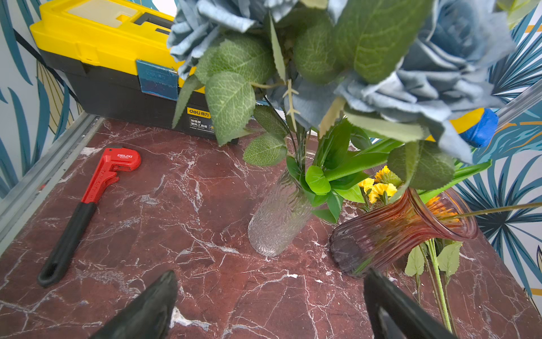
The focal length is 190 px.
Prompt: Sweeping upward from the bottom border of the picture, would the red wrench at [119, 158] be reached after the black handle at [55, 267]?
Response: yes

Prompt: Which way, left or right, is the wrong direction to pan the camera to centre the red wrench at [119, 158]?
Response: right

